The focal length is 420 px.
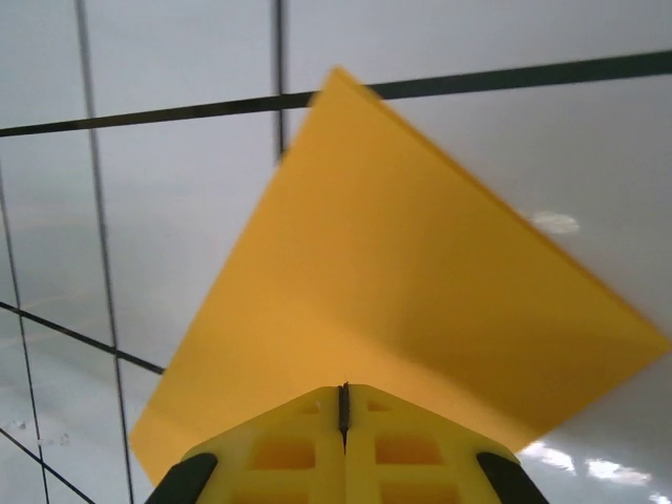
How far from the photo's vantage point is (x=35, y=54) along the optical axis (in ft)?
0.60

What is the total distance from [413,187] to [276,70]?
5.2cm

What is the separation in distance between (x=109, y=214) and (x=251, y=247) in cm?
8.0

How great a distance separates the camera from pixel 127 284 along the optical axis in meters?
0.17

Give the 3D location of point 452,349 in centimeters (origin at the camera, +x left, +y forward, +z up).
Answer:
(-2.8, 10.1, -2.2)

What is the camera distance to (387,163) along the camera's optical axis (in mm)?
101

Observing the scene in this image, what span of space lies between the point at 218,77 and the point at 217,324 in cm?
8.2

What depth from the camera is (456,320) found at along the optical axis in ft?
0.33

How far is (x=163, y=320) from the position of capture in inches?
6.44

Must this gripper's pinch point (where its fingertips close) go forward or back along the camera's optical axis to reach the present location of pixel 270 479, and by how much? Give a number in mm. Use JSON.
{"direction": "back", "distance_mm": 35}

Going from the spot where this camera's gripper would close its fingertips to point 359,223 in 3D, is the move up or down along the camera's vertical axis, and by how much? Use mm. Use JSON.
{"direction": "up", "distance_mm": 43}

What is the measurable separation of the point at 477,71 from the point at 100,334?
19.1 cm

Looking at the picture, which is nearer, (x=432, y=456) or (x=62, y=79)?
(x=432, y=456)

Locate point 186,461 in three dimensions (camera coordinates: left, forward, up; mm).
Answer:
(23, 62, -31)

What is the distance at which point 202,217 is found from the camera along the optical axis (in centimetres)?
14.1

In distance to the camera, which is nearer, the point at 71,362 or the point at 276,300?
the point at 276,300

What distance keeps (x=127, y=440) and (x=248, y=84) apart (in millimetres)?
174

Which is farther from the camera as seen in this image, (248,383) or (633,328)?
(248,383)

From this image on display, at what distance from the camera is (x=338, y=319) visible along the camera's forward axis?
0.12 m

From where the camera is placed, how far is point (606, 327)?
82 millimetres

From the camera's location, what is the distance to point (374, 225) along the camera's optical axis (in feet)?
0.35

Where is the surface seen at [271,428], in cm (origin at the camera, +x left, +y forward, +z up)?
(1.1, 7.1, -3.0)

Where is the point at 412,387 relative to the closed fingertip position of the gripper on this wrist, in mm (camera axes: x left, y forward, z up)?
(-18, 15, 0)

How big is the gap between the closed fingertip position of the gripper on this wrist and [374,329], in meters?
0.03

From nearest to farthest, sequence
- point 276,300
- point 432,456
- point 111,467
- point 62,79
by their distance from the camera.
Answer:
point 432,456 < point 276,300 < point 62,79 < point 111,467

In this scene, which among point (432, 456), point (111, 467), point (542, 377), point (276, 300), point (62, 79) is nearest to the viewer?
point (432, 456)

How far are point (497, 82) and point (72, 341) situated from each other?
0.22 meters
